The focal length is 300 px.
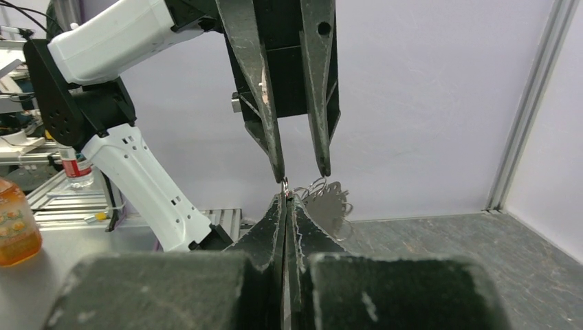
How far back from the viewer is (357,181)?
0.781 m

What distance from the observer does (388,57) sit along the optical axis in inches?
26.00

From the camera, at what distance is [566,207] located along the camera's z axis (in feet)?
2.186

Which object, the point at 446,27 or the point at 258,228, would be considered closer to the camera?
the point at 258,228

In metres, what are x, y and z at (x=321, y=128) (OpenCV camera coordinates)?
(0.016, -0.020, 0.157)

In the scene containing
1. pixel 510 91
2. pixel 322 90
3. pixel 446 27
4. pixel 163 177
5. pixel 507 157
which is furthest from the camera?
pixel 507 157

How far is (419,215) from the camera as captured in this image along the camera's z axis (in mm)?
832

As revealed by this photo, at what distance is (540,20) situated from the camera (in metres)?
0.661

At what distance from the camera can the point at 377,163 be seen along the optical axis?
2.519 ft

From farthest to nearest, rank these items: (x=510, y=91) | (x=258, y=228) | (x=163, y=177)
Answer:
(x=510, y=91) > (x=163, y=177) > (x=258, y=228)

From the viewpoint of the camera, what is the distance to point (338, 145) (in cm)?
73.5

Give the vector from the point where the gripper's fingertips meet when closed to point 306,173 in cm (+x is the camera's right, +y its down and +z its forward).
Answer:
(4.3, 0.3, 60.7)

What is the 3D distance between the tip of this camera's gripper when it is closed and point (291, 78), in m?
0.095

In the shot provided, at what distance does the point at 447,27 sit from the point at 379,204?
45.6cm

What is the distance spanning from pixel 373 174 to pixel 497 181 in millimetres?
361

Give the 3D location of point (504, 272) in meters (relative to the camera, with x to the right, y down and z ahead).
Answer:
(0.424, 0.210, 0.581)

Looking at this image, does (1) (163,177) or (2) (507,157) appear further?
(2) (507,157)

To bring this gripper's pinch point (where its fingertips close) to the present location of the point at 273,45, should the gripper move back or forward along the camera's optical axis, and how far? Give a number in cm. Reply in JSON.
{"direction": "forward", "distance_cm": 4.1}

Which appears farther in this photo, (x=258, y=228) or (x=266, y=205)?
(x=266, y=205)

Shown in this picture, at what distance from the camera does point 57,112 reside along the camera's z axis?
35.9cm

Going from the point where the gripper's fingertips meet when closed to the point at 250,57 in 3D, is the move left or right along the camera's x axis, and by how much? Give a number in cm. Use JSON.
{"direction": "left", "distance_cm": 2.1}

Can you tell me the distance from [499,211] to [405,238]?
361mm

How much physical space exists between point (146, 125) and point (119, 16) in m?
0.400

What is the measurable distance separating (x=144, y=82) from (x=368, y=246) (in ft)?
1.957

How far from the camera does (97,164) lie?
38.9 cm

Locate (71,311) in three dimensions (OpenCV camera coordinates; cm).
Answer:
(-2.2, 1.5, 3.0)

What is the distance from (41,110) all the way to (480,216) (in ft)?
3.006
